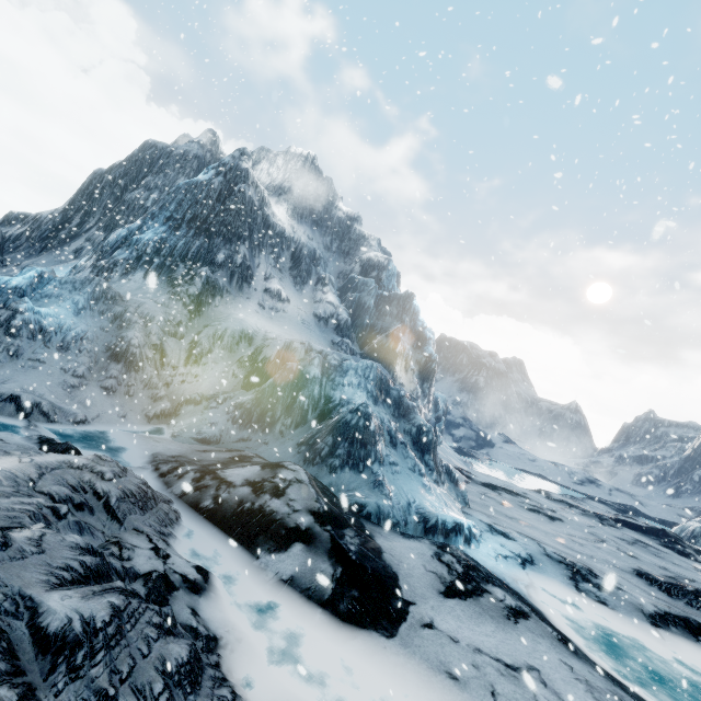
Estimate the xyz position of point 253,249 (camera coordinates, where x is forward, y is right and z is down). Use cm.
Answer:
(2848, -788, -823)

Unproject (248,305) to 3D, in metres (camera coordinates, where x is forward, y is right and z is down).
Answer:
(24.75, -7.23, -3.21)

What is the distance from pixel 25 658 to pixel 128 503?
4049 mm

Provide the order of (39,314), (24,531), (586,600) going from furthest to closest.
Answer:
(39,314), (586,600), (24,531)

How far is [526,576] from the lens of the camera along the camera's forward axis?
35.8ft

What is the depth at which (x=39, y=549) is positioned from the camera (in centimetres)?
376

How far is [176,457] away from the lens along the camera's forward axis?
34.3 feet

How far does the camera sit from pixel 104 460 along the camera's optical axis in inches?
278

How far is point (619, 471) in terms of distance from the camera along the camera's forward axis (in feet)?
253

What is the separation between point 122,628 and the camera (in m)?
3.44

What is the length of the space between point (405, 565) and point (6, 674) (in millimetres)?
6863

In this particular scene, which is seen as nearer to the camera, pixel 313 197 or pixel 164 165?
pixel 164 165

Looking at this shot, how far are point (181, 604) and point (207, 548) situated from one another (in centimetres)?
217

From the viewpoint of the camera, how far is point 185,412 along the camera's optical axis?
14.5 metres

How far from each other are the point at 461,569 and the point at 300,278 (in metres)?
27.3

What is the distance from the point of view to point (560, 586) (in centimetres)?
1106

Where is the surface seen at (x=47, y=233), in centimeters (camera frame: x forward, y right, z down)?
(3144, -2716, -1046)

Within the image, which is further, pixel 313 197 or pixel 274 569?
pixel 313 197

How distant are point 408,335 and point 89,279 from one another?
26.3 m

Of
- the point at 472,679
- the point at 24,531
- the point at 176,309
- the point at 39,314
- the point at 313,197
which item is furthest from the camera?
the point at 313,197

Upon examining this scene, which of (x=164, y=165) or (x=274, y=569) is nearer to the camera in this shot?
(x=274, y=569)

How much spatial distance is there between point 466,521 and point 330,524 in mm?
5882

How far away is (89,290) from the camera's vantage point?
14375 millimetres
